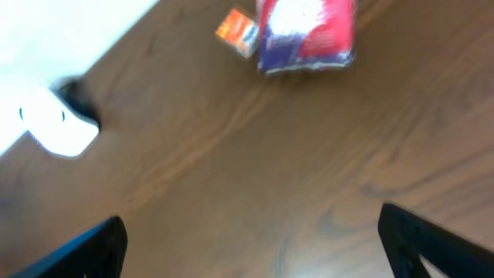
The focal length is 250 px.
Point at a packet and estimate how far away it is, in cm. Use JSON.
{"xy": [306, 26], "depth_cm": 32.3}
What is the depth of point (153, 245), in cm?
43.4
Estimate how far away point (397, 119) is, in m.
0.340
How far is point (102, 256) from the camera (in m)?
0.078
